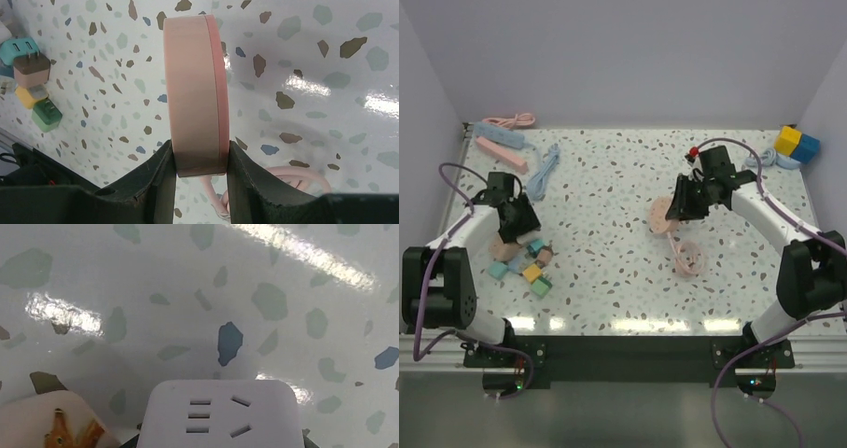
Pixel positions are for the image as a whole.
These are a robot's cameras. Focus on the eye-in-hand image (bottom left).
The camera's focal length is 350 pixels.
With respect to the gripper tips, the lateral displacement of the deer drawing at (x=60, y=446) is 6.7 cm to the left.
